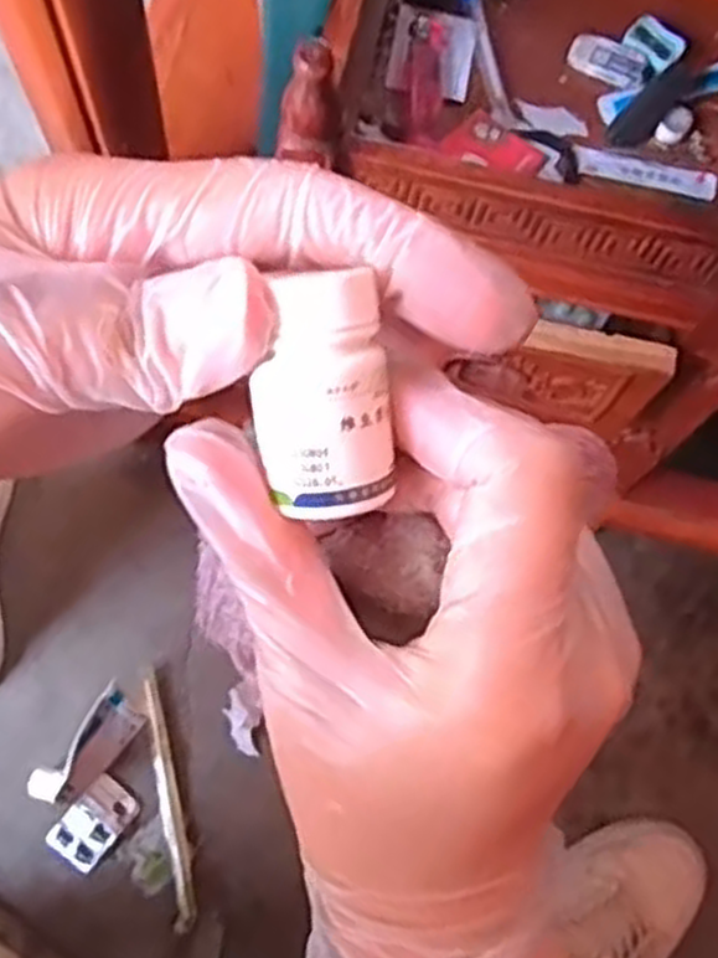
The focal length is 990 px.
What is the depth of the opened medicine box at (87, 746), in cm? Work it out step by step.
Opposite edges: (138, 693), (42, 801)
Real span ≈ 12.1 cm
Span in pixels = √((138 - 42)² + (801 - 693)²) = 144 px
Depth = focal length × real span / span in pixels = 990 × 12.1 / 144 = 83.2 cm
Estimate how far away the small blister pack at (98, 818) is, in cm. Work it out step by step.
Opposite edges: (124, 786), (63, 859)
Real span ≈ 7.9 cm
Span in pixels = √((124 - 63)² + (859 - 786)²) = 95 px
Depth = focal length × real span / span in pixels = 990 × 7.9 / 95 = 82.3 cm
